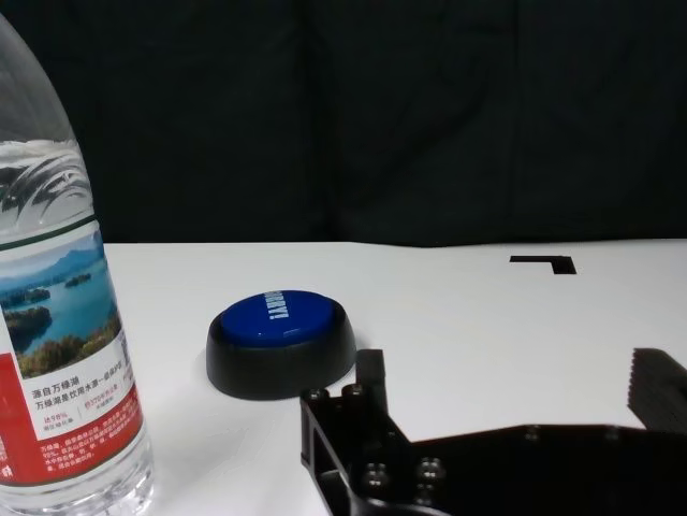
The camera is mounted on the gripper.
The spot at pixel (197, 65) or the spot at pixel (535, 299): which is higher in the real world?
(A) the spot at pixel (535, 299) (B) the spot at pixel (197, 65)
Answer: B
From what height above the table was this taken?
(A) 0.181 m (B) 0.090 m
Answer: A
